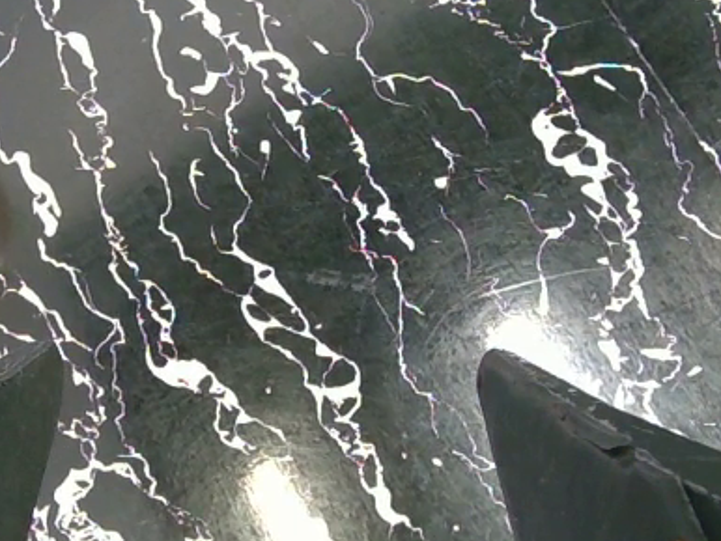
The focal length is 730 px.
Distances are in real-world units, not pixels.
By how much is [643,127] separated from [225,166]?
7.99 inches

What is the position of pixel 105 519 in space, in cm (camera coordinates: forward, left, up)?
(34.5, 12.5, -12.3)

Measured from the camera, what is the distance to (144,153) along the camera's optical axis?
374mm

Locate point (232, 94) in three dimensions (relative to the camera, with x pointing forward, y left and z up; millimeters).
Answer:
(376, 67, 92)

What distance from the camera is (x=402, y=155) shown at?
36.4 cm

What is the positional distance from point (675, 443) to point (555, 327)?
24.9 centimetres

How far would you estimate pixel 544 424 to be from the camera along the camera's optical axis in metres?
0.12

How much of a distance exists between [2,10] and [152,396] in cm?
23.8

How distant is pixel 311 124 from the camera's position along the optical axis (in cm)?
37.0

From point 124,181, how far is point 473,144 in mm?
179

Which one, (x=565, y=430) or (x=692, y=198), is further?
(x=692, y=198)

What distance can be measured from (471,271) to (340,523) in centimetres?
13.3

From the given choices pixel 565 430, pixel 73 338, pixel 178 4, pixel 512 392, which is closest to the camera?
pixel 565 430

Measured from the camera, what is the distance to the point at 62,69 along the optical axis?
0.39 meters

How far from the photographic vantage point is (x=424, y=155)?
0.36 meters

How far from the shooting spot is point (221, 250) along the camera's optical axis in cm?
36.3

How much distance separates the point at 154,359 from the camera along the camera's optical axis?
35.6 centimetres

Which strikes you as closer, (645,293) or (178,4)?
(645,293)

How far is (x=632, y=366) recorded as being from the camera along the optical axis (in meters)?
0.34

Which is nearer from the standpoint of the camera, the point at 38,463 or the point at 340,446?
the point at 38,463

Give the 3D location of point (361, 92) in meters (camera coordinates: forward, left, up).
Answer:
(0.371, 0.000, 0.090)

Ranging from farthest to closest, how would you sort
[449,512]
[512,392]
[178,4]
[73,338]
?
1. [178,4]
2. [73,338]
3. [449,512]
4. [512,392]

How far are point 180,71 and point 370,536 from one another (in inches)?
9.98
